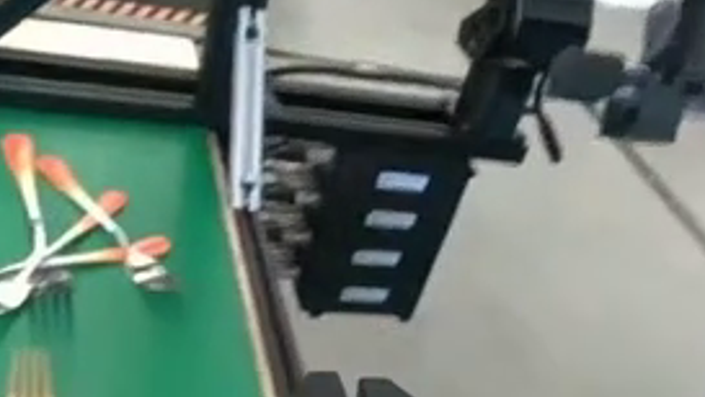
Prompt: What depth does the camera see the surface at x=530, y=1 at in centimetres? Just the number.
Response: 69.3

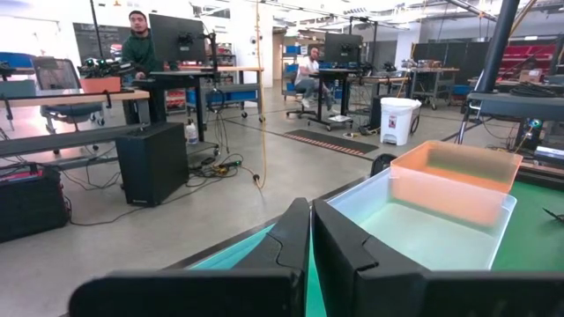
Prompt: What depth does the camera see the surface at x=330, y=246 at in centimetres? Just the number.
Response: 7.7

